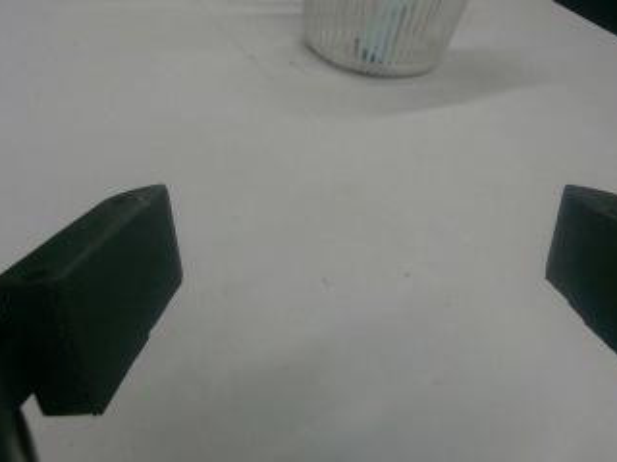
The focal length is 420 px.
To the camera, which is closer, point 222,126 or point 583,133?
point 222,126

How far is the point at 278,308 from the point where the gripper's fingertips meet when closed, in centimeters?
8.0

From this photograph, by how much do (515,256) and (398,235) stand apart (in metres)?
0.065

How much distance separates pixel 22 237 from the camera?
18.0 cm

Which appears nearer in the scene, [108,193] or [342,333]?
[342,333]

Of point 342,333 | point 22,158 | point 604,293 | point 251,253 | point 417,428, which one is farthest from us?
point 22,158

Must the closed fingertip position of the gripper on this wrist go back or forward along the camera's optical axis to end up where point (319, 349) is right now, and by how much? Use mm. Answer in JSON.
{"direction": "forward", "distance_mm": 56}

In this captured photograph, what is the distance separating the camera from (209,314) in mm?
167

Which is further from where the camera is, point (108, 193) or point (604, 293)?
point (108, 193)

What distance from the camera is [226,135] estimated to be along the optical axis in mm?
250

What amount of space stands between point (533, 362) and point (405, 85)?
24.1cm

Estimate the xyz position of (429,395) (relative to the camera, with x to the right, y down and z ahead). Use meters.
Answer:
(0.046, 0.063, 0.155)

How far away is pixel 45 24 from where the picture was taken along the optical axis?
31.0 centimetres

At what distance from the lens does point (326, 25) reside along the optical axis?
316mm

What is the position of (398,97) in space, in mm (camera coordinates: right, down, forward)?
(70, -104, 319)

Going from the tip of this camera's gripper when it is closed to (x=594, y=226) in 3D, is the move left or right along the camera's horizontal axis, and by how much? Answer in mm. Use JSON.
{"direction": "right", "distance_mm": 42}

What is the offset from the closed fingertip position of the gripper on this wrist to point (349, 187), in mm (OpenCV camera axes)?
(10, -20, 127)

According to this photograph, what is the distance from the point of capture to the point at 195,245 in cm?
19.0

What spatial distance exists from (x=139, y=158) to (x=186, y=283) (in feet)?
0.279

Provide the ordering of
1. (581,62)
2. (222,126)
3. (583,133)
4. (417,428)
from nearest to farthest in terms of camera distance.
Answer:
(417,428)
(222,126)
(583,133)
(581,62)

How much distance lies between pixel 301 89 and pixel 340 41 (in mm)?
53

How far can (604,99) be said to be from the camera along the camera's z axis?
1.299 feet

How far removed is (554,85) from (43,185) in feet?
1.417

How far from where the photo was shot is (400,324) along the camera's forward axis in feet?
0.577

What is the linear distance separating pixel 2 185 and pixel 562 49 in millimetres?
565

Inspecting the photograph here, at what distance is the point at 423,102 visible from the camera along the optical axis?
0.319m

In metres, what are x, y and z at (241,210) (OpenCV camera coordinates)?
(-0.032, -0.010, 0.209)
